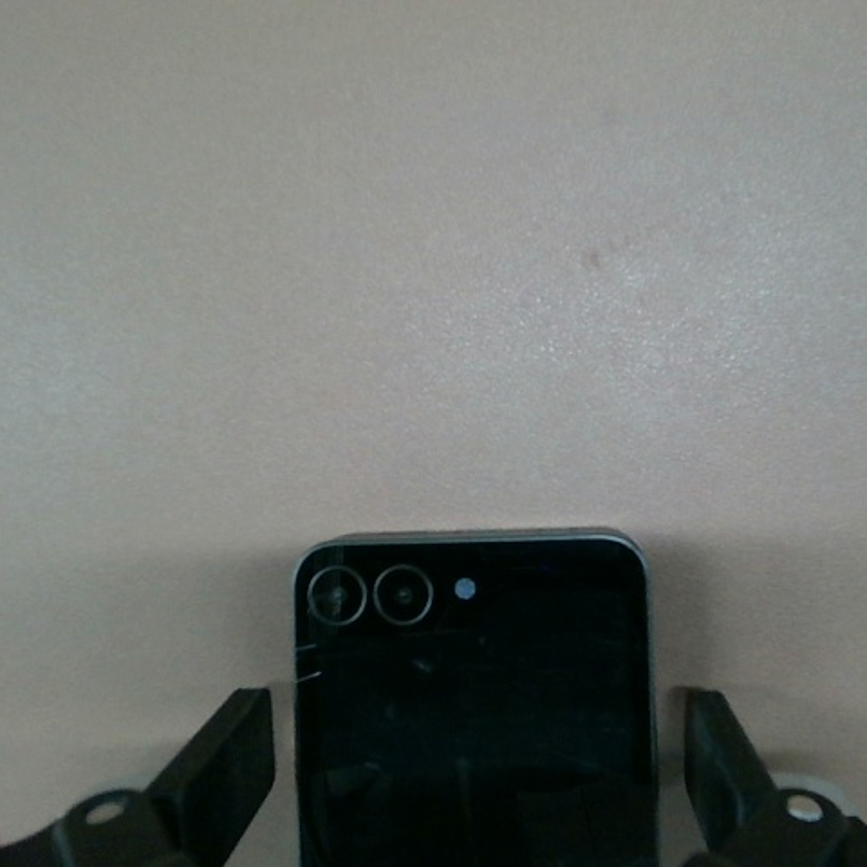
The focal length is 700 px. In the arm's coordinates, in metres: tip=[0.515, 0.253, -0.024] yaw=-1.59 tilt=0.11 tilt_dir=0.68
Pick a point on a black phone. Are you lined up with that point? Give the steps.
Black phone: pixel (475, 696)
Going straight down, the gripper lands at: (480, 706)
Error right in the image: about 0.004 m
Error up in the image: about 0.014 m
Image right, in the arm's axes = (cos(yaw), sin(yaw)) = (cos(-1.59), sin(-1.59)) = (-0.019, -1.000)
Image up, in the arm's axes = (-sin(yaw), cos(yaw)) = (1.000, -0.019)
Move = error right * image right + error up * image up = 0.004 * (-0.019, -1.000) + 0.014 * (1.000, -0.019) = (0.014, -0.004) m
Target = tip + move = (0.515, 0.253) + (0.014, -0.004) = (0.529, 0.249) m
Length of the move = sqrt(0.014^2 + (-0.004)^2) = 0.015 m
Lined up (within 0.02 m)? 0.015 < 0.02, so yes
